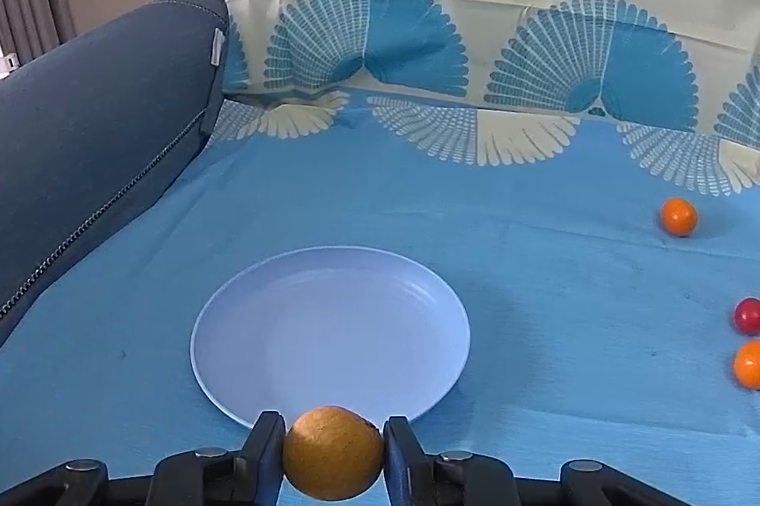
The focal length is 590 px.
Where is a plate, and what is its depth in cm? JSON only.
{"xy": [365, 330], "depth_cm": 42.8}
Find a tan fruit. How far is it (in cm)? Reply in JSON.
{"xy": [331, 453], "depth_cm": 12.3}
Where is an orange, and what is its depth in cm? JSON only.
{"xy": [755, 366], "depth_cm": 34.4}
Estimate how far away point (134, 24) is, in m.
0.65
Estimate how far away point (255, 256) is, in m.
0.52
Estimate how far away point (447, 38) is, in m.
0.65
